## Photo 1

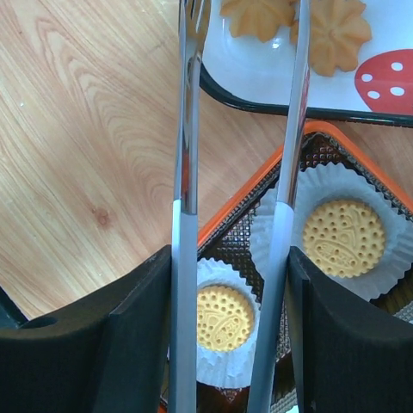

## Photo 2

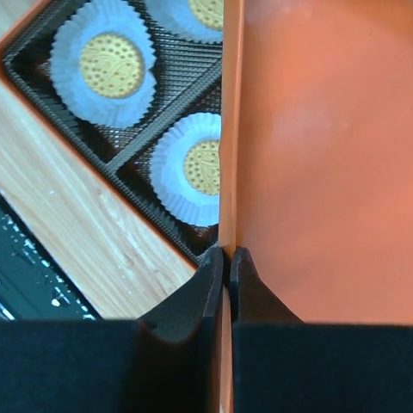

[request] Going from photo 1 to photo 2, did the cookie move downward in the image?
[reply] No.
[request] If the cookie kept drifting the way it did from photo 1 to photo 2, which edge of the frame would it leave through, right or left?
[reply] Left.
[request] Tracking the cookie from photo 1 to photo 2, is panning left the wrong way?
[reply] No.
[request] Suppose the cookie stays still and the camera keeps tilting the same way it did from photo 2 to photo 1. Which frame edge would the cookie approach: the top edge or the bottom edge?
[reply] The bottom edge.
